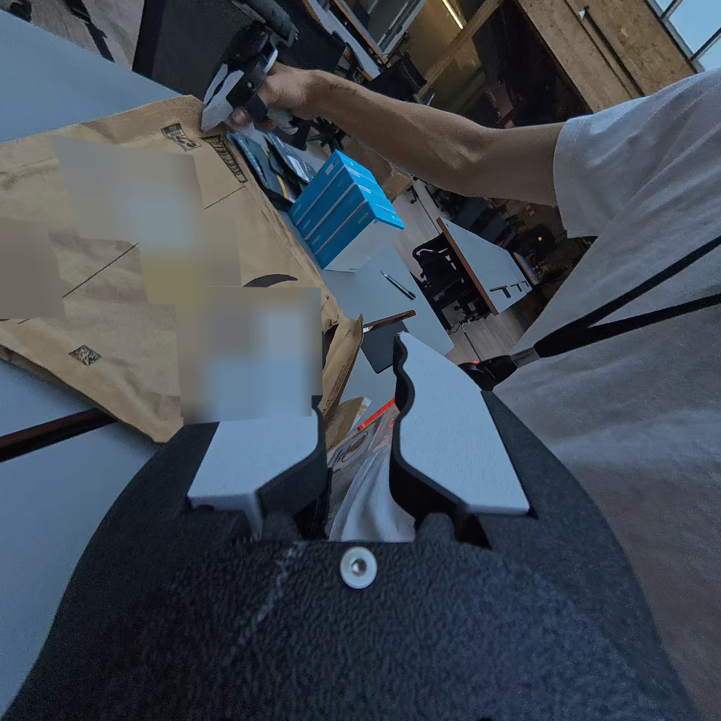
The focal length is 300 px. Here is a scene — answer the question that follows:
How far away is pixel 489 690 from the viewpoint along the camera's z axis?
3.8 centimetres

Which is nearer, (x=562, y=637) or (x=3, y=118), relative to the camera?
(x=562, y=637)

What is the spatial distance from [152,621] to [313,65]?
1127 mm

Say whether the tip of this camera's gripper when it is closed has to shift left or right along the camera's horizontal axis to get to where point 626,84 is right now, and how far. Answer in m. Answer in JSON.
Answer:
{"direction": "right", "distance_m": 4.255}

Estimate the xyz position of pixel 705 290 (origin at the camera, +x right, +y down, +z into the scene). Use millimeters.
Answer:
(255, -52, 224)

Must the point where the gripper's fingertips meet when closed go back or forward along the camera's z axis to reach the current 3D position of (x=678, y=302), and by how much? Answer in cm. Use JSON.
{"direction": "forward", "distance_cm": 9.1}

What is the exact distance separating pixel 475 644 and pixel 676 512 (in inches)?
9.36

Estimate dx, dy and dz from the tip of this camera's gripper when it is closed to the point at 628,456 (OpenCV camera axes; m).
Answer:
(0.192, 0.080, 0.074)

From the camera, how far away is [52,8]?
1.480 metres

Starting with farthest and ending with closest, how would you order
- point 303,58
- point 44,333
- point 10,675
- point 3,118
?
point 303,58 → point 3,118 → point 44,333 → point 10,675

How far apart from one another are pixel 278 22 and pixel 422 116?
21.7 cm

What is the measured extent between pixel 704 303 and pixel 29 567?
1.725ft

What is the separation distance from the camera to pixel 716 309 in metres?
0.217

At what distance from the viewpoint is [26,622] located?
0.698 ft

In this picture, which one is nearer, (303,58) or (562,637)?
(562,637)

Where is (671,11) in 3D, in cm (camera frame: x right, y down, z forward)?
(456.0, -512.1, 443.3)

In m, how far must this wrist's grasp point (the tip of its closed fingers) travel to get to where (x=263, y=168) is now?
0.660

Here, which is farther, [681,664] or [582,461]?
[582,461]

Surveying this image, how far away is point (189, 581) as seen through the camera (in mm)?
47

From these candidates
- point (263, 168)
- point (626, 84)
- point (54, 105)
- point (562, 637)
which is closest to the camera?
point (562, 637)

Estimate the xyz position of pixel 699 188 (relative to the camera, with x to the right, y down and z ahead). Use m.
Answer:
(0.294, -0.149, 0.262)

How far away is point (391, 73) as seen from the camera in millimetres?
2364

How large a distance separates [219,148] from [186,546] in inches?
22.21

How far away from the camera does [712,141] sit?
0.270 metres

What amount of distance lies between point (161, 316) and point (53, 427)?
0.150 meters

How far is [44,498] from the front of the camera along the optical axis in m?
0.245

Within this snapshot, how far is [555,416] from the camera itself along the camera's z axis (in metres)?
0.278
